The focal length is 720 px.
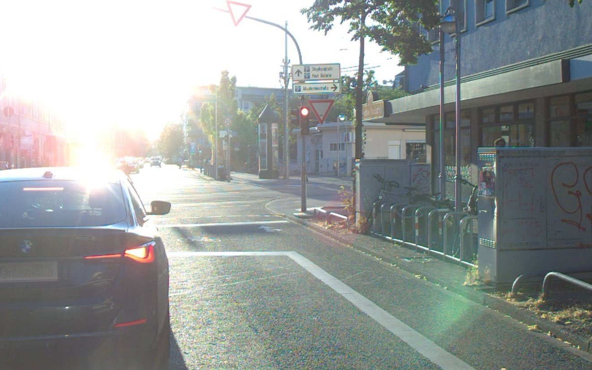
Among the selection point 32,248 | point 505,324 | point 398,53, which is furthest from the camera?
point 398,53

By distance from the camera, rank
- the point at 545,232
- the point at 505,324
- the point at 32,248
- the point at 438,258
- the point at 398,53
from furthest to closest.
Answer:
the point at 398,53
the point at 438,258
the point at 545,232
the point at 505,324
the point at 32,248

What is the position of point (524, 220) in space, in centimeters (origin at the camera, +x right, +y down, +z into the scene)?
(281, 42, 892)

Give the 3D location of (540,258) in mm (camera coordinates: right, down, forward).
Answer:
(3024, 872, 9012)

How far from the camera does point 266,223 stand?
722 inches

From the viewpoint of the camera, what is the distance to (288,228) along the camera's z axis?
1710 centimetres

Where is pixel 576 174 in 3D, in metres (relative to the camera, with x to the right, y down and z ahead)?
(3.51, -0.12, 9.08)

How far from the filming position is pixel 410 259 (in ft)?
36.7

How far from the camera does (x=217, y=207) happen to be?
24502 mm

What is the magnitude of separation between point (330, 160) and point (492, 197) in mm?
48787

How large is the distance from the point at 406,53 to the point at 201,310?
11.8 metres

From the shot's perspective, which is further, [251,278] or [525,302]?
[251,278]

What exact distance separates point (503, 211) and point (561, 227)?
81cm

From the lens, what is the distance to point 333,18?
15818 millimetres

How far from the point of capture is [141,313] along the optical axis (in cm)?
469

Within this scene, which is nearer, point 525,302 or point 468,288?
point 525,302

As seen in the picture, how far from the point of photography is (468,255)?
34.3 feet

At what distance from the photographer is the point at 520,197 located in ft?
29.3

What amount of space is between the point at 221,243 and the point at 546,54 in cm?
889

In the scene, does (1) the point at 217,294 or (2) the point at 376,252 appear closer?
(1) the point at 217,294

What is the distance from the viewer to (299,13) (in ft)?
53.1

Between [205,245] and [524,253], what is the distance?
6.32 meters

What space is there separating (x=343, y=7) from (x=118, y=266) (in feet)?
40.8
